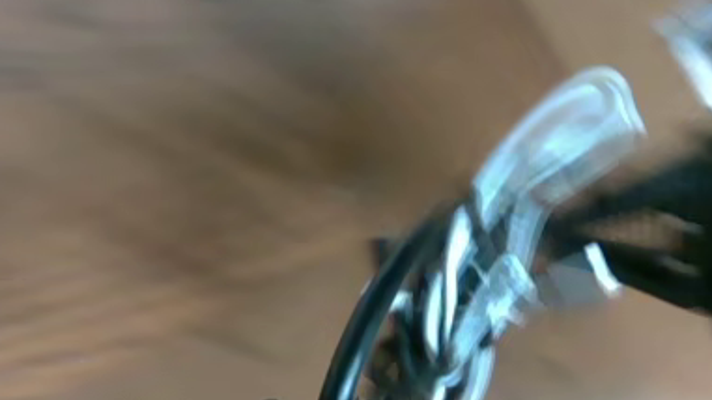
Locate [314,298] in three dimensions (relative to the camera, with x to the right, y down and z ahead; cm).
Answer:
(-3.2, 7.5, 45.9)

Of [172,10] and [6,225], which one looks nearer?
[6,225]

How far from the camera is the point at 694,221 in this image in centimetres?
27.3

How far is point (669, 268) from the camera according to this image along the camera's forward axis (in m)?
0.29

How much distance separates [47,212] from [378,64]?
1.231 ft

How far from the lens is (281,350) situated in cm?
42.3

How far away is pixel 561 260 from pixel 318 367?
0.20 m

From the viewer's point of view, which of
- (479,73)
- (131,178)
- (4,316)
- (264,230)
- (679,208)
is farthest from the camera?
(479,73)

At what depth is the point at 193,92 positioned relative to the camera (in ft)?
1.56

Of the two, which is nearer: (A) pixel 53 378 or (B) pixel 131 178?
(A) pixel 53 378

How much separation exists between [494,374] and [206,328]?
272mm

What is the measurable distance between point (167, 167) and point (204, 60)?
0.11 meters

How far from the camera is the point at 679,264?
0.29 meters

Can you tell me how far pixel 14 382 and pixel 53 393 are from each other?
0.02m

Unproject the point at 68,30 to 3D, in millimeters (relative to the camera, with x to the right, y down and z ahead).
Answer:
(-209, -123, 433)

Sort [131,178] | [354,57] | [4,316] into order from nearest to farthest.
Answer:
[4,316] → [131,178] → [354,57]

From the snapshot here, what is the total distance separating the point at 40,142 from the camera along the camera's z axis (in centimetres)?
38.4

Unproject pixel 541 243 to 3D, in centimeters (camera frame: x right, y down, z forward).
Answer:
(9.3, 2.2, 31.2)

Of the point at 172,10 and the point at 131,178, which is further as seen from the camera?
the point at 172,10

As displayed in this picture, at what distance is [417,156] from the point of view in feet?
2.00

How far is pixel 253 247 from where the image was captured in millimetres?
446

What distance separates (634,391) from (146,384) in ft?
1.72

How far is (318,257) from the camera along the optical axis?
479 millimetres
